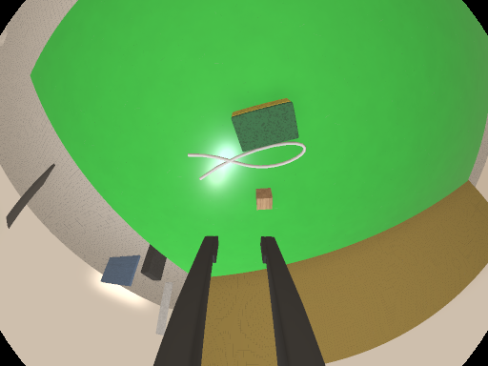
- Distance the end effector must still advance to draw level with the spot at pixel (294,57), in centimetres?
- 19.0 centimeters
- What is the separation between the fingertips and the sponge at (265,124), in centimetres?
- 19.9 centimeters
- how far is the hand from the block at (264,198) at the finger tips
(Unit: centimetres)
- 24.6 centimeters
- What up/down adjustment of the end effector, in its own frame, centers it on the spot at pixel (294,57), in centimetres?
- Up 18.2 centimeters
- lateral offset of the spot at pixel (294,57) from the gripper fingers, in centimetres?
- Right 8.6 centimeters
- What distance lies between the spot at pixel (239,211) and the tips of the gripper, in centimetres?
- 31.3 centimeters
